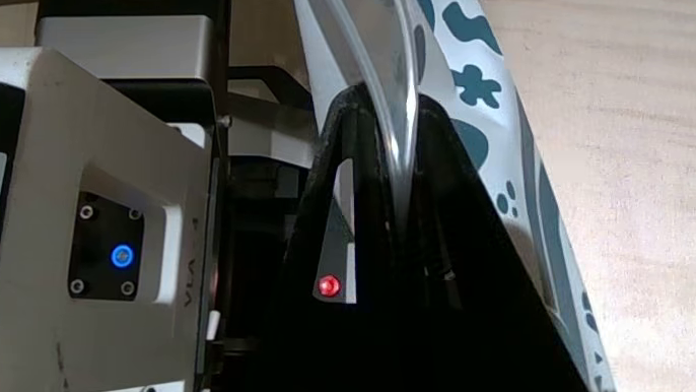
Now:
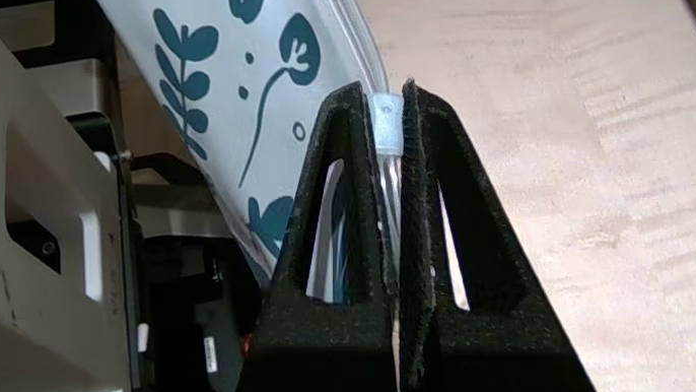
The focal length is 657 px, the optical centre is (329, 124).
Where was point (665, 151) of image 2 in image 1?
out of view
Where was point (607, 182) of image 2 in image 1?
out of view
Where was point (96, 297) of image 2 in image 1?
[169, 297]
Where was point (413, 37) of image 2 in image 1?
[559, 129]
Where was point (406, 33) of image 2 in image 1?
[551, 121]
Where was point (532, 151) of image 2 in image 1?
[671, 319]
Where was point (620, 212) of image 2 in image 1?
out of view
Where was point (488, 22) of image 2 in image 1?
[660, 130]
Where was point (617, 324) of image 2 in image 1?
out of view
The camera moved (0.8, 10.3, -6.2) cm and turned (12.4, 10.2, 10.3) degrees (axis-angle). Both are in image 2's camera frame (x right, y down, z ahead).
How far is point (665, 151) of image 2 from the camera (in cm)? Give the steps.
Match in image 1: out of view, so can't triangulate
Estimated depth ≈ 32.4 cm
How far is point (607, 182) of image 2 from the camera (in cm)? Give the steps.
Match in image 1: out of view, so can't triangulate
Estimated depth ≈ 31.9 cm
